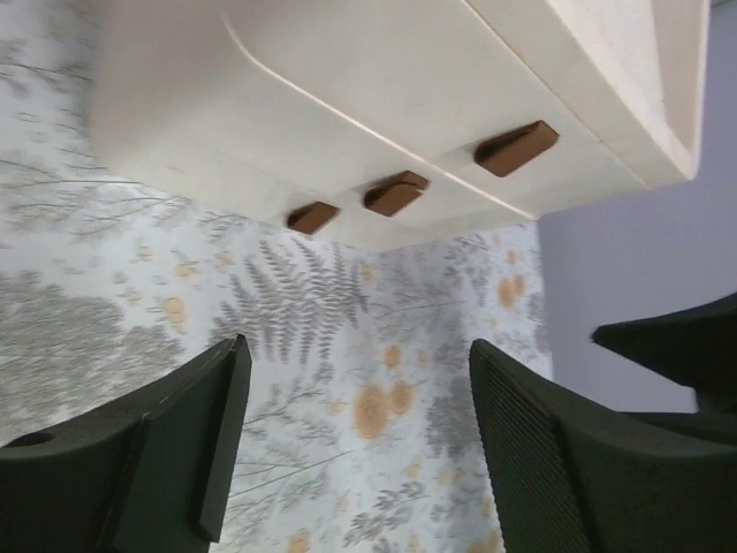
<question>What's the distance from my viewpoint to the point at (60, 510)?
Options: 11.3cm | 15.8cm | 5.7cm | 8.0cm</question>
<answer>5.7cm</answer>
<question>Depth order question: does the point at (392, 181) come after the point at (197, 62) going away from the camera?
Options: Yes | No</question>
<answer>Yes</answer>
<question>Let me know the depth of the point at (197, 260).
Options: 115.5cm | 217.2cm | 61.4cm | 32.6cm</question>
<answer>32.6cm</answer>
